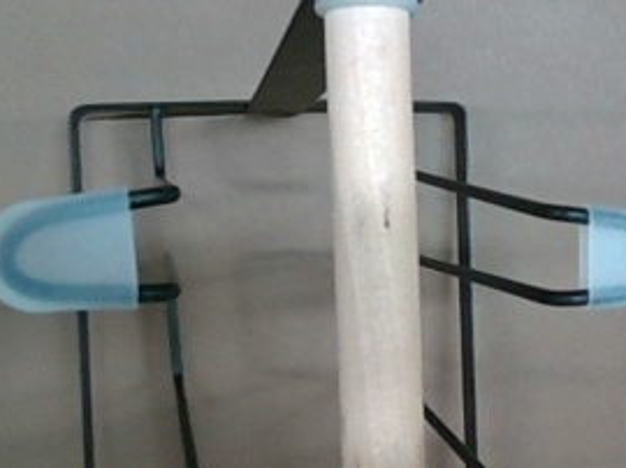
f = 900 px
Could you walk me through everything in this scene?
A pale, round rod that looks wooden runs up and down the picture, with a light blue piece at its top end. Behind it is a black wire frame against a plain grey-brown surface, along with a dark flat strip near the top. Light blue, translucent tips on black wire loops come in from the left and right edges, probably the gripper's fingers.
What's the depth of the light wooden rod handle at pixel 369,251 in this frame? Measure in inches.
5.3 in
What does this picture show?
It shows a pale rod in front of a black wire frame, with blue-tipped wire fingers on either side and a plain grey-brown background.
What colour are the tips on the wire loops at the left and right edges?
Light blue
